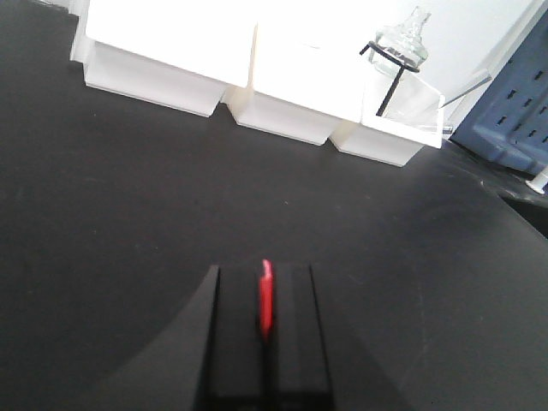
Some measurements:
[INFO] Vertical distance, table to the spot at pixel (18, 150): 0.0in
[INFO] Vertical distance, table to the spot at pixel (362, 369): 5.4in
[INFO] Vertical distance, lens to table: 7.5in
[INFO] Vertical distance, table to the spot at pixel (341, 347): 5.3in
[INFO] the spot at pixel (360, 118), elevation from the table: 2.3in
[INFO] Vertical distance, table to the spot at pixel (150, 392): 5.1in
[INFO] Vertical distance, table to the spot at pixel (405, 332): 0.0in
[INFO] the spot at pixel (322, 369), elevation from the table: 5.3in
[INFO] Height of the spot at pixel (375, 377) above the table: 5.5in
